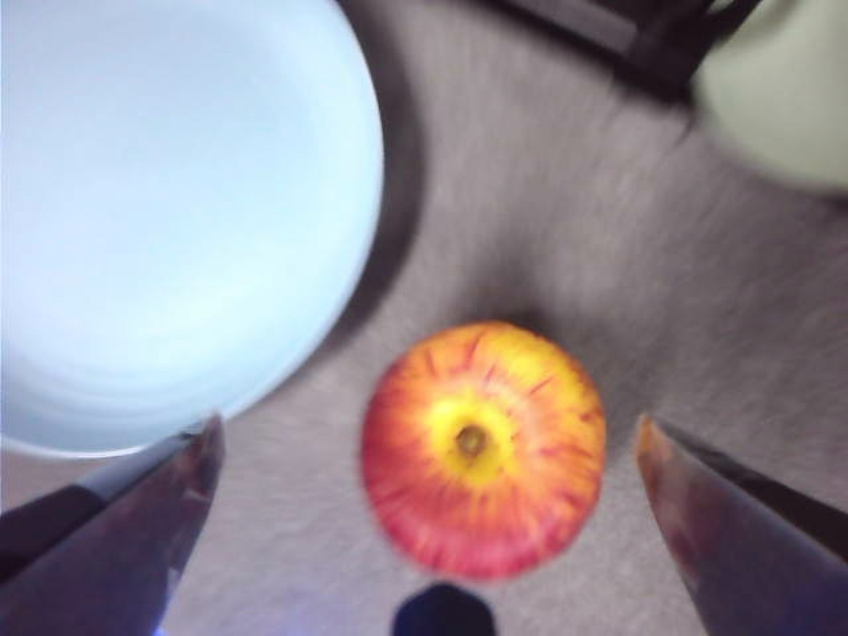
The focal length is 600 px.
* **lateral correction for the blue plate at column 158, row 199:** Left
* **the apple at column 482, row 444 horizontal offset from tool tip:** Right by 12 millimetres
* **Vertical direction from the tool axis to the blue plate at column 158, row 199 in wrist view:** Up
